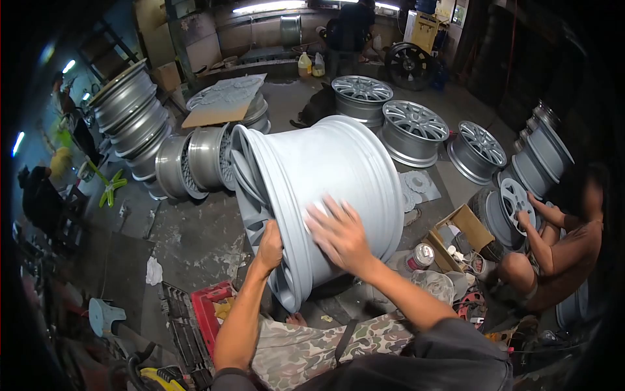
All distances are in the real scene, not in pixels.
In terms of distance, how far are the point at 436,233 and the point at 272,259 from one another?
2.582 feet

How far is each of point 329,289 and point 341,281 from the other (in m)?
0.061

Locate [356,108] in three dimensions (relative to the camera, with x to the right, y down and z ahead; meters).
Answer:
(0.283, -0.706, 1.350)

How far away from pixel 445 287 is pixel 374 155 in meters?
0.398

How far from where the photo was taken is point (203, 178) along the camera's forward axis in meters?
0.937

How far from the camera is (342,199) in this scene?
41.2 centimetres

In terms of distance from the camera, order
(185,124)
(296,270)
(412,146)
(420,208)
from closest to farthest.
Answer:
(296,270) < (185,124) < (420,208) < (412,146)

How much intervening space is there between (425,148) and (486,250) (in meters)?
0.797

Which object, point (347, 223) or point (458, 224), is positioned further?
point (458, 224)

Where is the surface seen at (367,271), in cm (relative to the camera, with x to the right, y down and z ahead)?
(9.5, 13.1, 36.4)

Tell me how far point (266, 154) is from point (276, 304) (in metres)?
0.552

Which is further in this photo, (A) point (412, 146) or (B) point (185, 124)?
(A) point (412, 146)

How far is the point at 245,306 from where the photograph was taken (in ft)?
1.066

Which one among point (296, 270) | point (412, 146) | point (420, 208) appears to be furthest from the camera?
point (412, 146)

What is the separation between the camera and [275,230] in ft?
1.093

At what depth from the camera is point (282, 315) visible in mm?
669

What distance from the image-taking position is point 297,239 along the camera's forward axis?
1.126 feet

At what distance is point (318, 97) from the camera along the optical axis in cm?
158.3

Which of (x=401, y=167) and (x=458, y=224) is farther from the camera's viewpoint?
(x=401, y=167)

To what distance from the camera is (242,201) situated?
2.428ft

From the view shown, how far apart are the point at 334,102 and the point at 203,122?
42.94 inches

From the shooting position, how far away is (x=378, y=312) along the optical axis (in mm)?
762

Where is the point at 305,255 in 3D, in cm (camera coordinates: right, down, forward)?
(-2.3, 9.4, 35.7)
